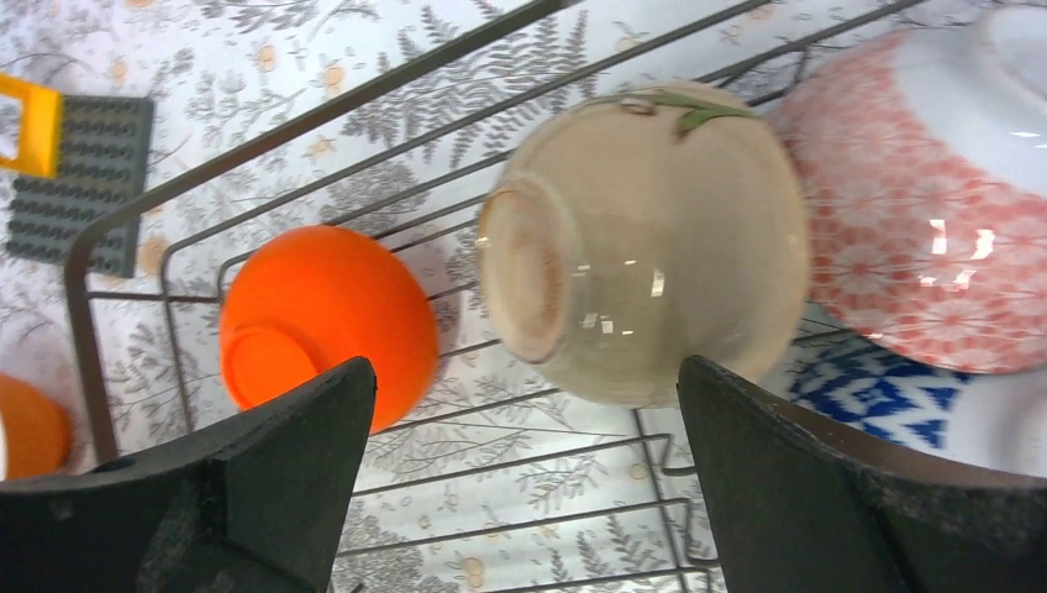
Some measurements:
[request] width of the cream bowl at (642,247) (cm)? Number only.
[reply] 10.3
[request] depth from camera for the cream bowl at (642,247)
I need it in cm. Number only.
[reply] 13.9
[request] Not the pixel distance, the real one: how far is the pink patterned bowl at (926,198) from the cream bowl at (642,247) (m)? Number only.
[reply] 0.071
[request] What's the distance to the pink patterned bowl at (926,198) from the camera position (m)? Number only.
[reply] 0.132
